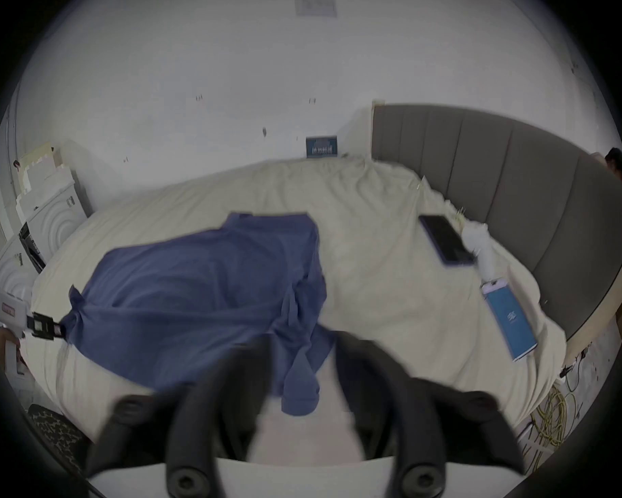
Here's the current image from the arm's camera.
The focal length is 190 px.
closer to camera (the point at (236, 310) vs the point at (400, 246)) = the point at (236, 310)
estimated depth of the point at (243, 201) = 55.2 cm
the point at (260, 293) rearward offset from the point at (309, 365) = 9.5 cm
closest to lens, the point at (294, 248) or the point at (345, 222) = the point at (294, 248)
the point at (294, 248) to the point at (345, 222) straight line = 14.2 cm
